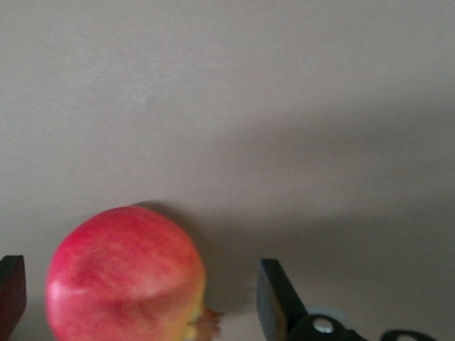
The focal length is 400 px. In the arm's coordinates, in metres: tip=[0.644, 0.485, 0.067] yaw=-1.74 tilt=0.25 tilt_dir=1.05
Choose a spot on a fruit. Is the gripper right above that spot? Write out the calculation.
Fruit: pixel (128, 287)
Where the gripper would land: (155, 253)
Offset right in the picture ≈ -0.009 m
Offset up in the picture ≈ -0.013 m
Picture right, in the arm's axes = (cos(yaw), sin(yaw)) = (cos(-1.74), sin(-1.74)) = (-0.168, -0.986)
Picture up, in the arm's axes = (-sin(yaw), cos(yaw)) = (0.986, -0.168)
Move = offset right · picture right + offset up · picture up = -0.009 · (-0.168, -0.986) + (-0.013) · (0.986, -0.168) = (-0.011, 0.011) m
Target = tip + move = (0.644, 0.485) + (-0.011, 0.011) = (0.633, 0.496) m
Length of the move = √((-0.011)² + 0.011²) = 0.016 m
Lined up (within 0.02 m)? 0.016 < 0.02, so yes
